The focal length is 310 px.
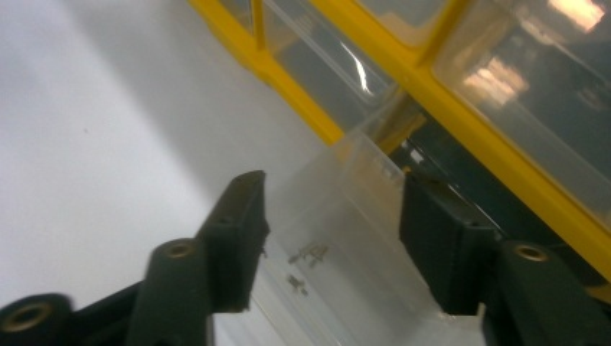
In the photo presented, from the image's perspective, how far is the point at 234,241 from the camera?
0.072 m

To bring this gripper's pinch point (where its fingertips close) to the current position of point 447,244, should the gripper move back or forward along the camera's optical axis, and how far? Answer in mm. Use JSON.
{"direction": "back", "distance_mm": 36}

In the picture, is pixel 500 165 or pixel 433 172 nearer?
pixel 500 165

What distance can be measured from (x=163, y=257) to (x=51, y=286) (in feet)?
0.627

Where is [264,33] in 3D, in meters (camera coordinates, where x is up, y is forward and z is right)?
(0.104, 0.234, -0.030)

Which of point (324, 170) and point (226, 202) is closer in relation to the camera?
point (226, 202)

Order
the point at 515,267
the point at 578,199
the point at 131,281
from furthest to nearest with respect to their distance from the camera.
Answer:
the point at 131,281 → the point at 578,199 → the point at 515,267

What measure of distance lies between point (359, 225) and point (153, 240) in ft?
0.467

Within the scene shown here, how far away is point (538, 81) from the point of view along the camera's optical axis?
10.3cm

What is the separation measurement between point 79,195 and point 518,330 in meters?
0.255

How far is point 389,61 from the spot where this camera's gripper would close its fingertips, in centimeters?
6.7

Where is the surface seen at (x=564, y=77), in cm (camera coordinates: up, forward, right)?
(3.0, 9.7, 8.1)

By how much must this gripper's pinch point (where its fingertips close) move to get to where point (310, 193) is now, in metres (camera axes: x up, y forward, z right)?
(-0.009, 0.120, -0.005)

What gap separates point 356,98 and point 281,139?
0.250ft

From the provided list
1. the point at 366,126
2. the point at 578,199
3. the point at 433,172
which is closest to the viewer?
the point at 578,199

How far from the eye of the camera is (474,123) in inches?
4.87

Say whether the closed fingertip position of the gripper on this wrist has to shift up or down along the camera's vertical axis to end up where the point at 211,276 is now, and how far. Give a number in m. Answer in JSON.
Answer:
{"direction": "down", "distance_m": 0.017}

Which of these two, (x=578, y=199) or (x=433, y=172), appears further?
(x=433, y=172)

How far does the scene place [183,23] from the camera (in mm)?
285

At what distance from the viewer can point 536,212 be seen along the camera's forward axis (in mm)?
117

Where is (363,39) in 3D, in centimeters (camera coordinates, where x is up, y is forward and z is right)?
(6.1, 14.2, 2.7)

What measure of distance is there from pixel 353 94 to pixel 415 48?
0.217 ft

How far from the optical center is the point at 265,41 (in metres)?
0.239

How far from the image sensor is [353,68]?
15.4 centimetres

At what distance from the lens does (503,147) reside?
12.0 cm

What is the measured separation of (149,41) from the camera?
274mm

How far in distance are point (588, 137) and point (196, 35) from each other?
285 mm
